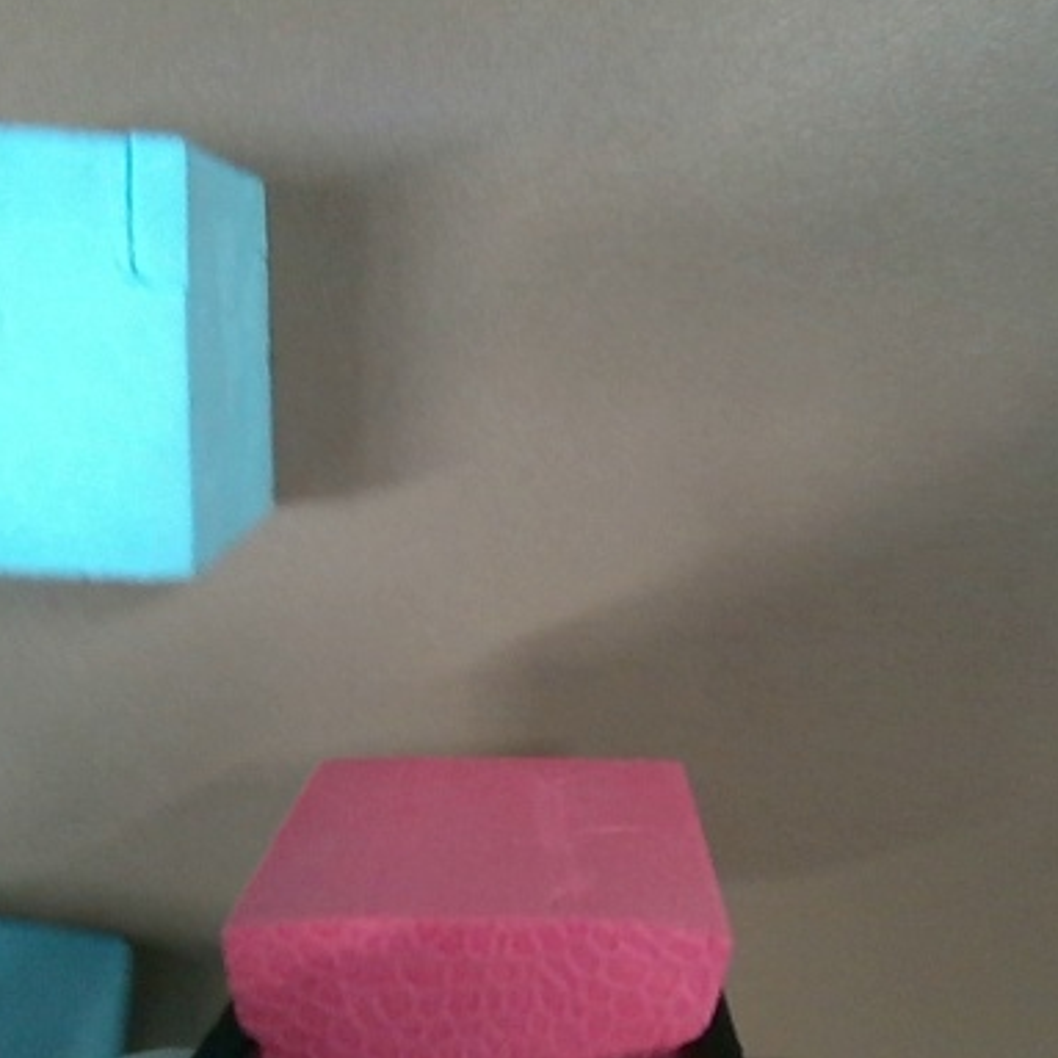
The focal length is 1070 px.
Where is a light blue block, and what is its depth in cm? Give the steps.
Pixel: (12, 316)
Edges: (1, 125), (1, 573)
Apparent size = 573 - 125 = 448 px
Actual size ≈ 6.1 cm
Depth = focal length × actual size / apparent size = 1070 × 6.1 / 448 = 14.6 cm
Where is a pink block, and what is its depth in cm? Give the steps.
Pixel: (479, 948)
Edges: (241, 1020), (708, 1020)
Apparent size = 708 - 241 = 467 px
Actual size ≈ 5.7 cm
Depth = focal length × actual size / apparent size = 1070 × 5.7 / 467 = 13.1 cm
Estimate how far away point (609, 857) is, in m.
0.142
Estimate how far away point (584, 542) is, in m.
0.221
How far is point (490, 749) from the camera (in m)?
0.233
